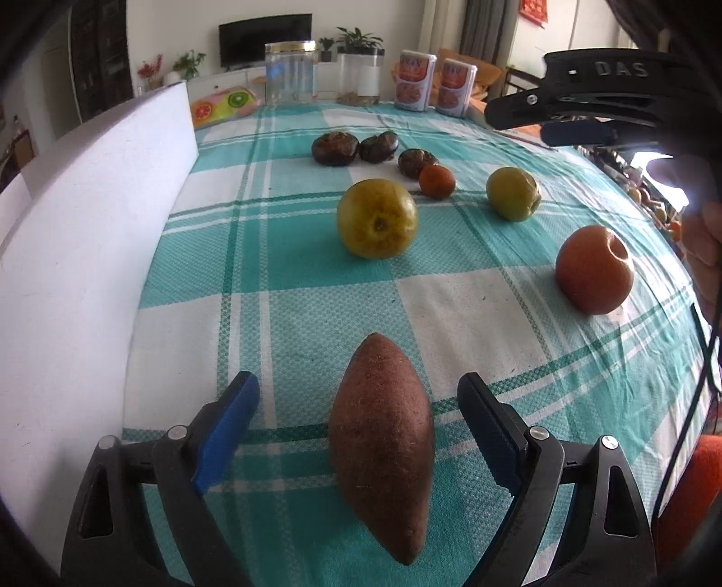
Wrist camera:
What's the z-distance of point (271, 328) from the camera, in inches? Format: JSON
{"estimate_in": 5.5}
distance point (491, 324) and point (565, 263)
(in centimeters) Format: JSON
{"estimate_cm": 8.6}
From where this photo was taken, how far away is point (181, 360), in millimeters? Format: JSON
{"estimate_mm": 122}
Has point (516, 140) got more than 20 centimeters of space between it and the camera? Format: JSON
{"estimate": true}
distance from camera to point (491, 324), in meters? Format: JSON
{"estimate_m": 0.150}
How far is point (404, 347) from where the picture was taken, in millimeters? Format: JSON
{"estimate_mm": 139}
